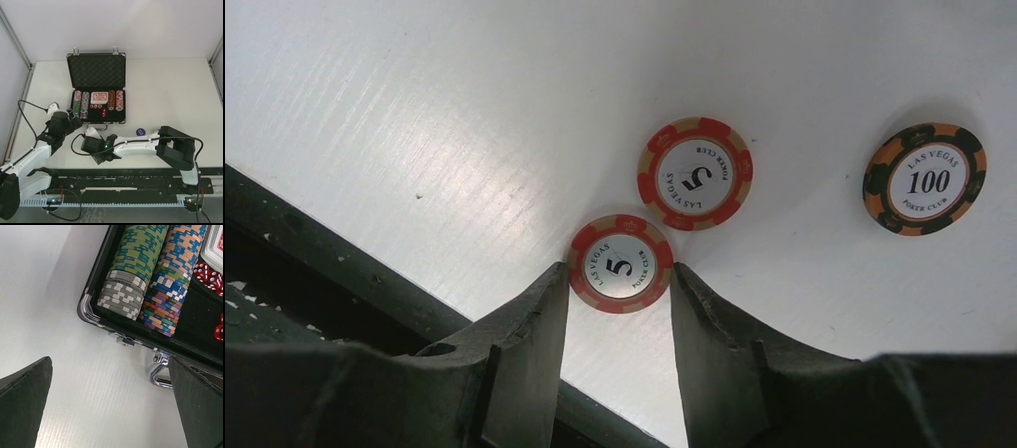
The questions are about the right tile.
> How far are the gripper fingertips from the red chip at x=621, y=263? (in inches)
Around 0.1 inches.
